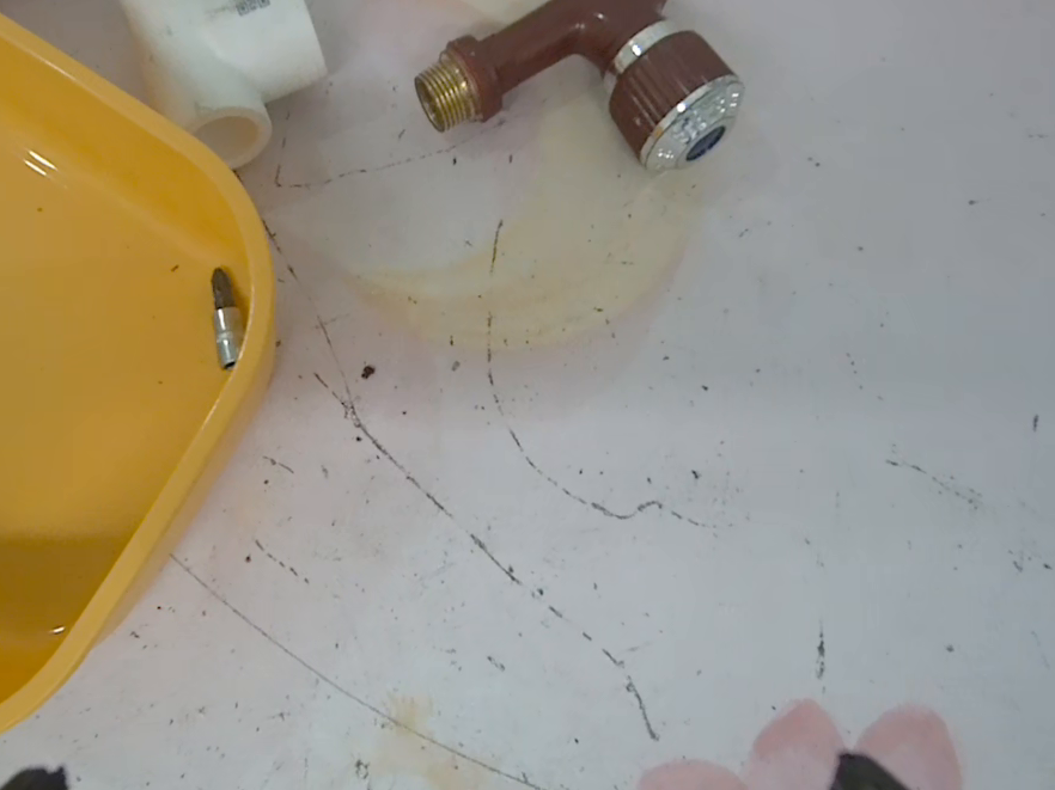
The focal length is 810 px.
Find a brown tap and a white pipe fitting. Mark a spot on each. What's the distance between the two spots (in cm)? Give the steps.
Brown tap: at (674, 102), depth ≈ 25.2 cm
White pipe fitting: at (226, 42), depth ≈ 25.7 cm
Offset in the image plane ≈ 14.3 cm
Depth offset = 25.7 - 25.2 = 0.5 cm
Total distance = √(offset in the image plane² + depth offset²) = √(14.3² + 0.5²) = 14.3 cm
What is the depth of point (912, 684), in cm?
25.2
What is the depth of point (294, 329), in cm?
27.5
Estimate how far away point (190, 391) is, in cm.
26.8
